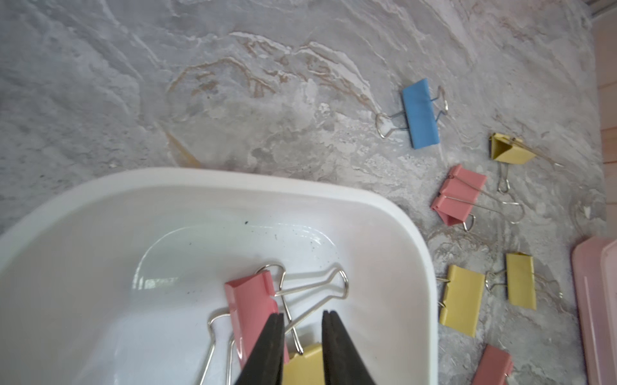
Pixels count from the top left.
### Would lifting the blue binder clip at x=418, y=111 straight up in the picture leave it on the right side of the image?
Yes

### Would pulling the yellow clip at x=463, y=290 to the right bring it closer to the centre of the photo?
No

